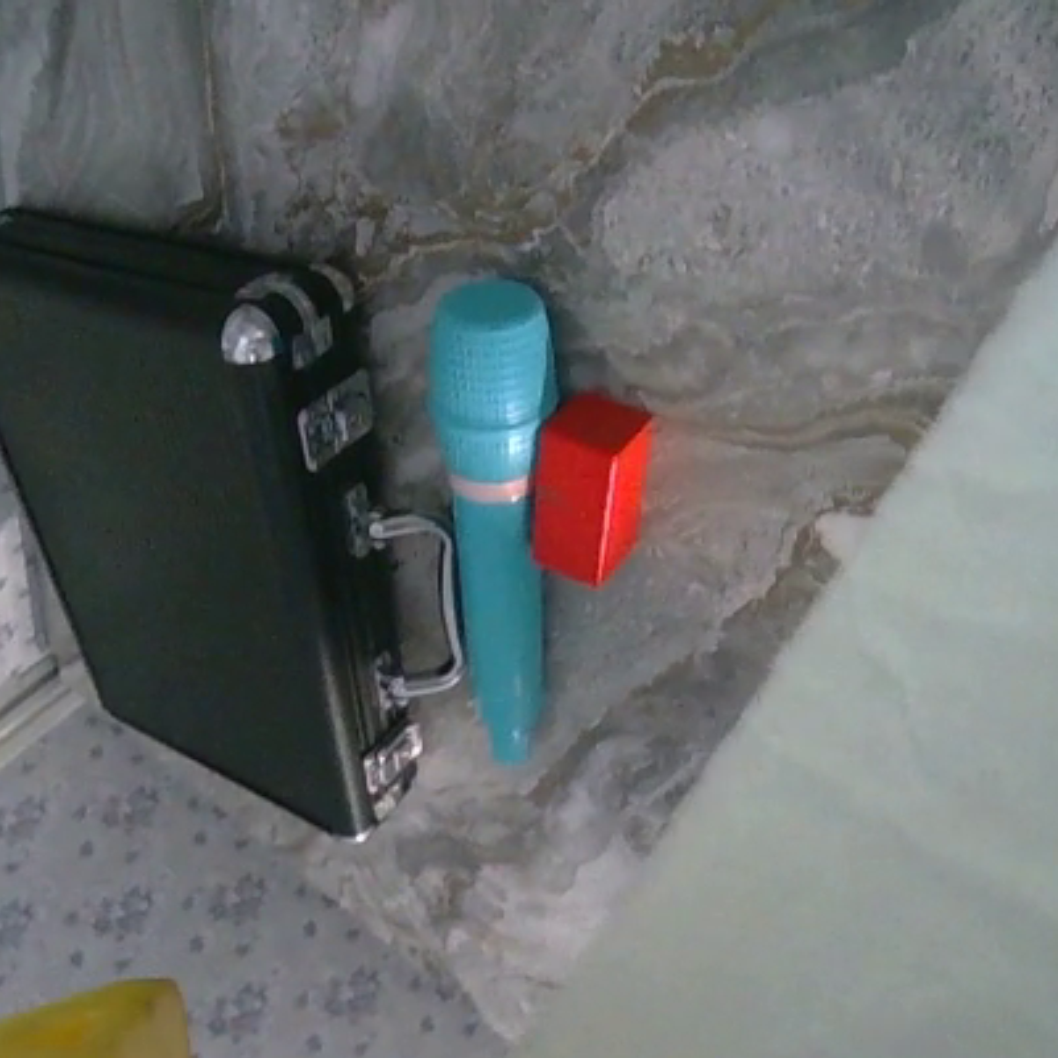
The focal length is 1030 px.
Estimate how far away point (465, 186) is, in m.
0.347
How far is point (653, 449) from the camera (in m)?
0.367
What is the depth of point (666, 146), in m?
0.300
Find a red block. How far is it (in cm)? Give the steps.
Pixel: (594, 441)
Edge pixels: (575, 579), (601, 396)
Size in pixels = √((601 − 575)² + (579 − 396)²) = 185 px
True size ≈ 6.7 cm
Depth = focal length × true size ÷ size in pixels = 1030 × 6.7 ÷ 185 = 37.3 cm
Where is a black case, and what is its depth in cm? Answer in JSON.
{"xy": [172, 389], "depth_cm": 39.6}
